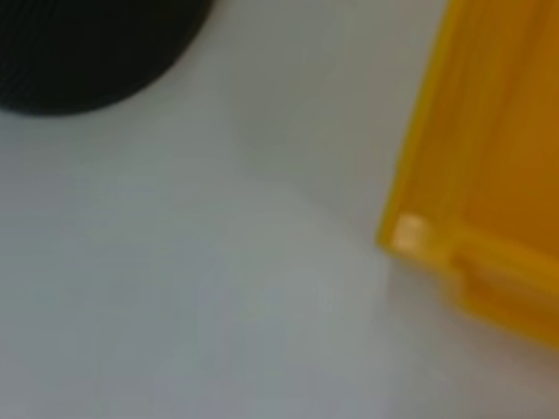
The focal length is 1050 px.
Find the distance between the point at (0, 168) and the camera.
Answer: 0.262 metres
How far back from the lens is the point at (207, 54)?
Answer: 0.265 metres
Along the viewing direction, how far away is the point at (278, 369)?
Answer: 0.245 metres
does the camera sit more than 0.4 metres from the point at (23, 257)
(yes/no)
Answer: no
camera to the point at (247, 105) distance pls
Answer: 0.261 metres
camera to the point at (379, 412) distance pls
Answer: 0.241 metres
